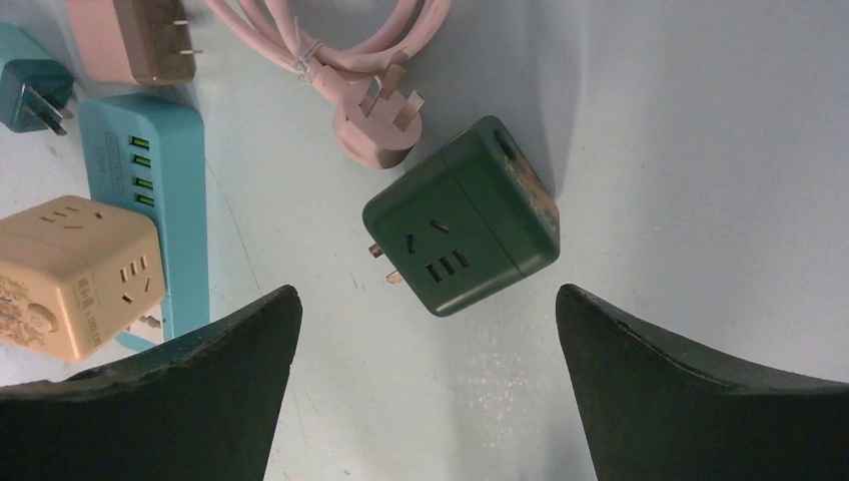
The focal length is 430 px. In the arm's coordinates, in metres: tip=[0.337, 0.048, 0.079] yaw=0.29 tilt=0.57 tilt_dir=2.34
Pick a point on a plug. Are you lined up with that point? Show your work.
Plug: pixel (461, 222)
Going straight down, the gripper lands at: (439, 271)
Gap right in the image ≈ 0.008 m
Gap up in the image ≈ 0.021 m
Image right, in the arm's axes = (cos(yaw), sin(yaw)) = (cos(0.29), sin(0.29)) = (0.958, 0.286)
Image up, in the arm's axes = (-sin(yaw), cos(yaw)) = (-0.286, 0.958)
Move = gap right × image right + gap up × image up = 0.008 × (0.958, 0.286) + 0.021 × (-0.286, 0.958) = (0.002, 0.022) m
New position = tip + move = (0.337, 0.048) + (0.002, 0.022) = (0.339, 0.070) m
Distance to move = √(0.002² + 0.022²) = 0.022 m
Lined up (within 0.02 m)? 0.022 ≥ 0.02, so no
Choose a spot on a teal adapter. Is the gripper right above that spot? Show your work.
Teal adapter: pixel (139, 129)
Going straight down, the gripper lands at: (439, 271)
Gap right in the image ≈ -0.157 m
Gap up in the image ≈ 0.047 m
Image right, in the arm's axes = (cos(yaw), sin(yaw)) = (cos(0.29), sin(0.29)) = (0.958, 0.286)
Image up, in the arm's axes = (-sin(yaw), cos(yaw)) = (-0.286, 0.958)
Move = gap right × image right + gap up × image up = -0.157 × (0.958, 0.286) + 0.047 × (-0.286, 0.958) = (-0.164, 0.000) m
New position = tip + move = (0.337, 0.048) + (-0.164, 0.000) = (0.173, 0.048) m
Distance to move = √((-0.164)² + 0.000²) = 0.164 m
Lined up (within 0.02 m)? 0.164 ≥ 0.02, so no
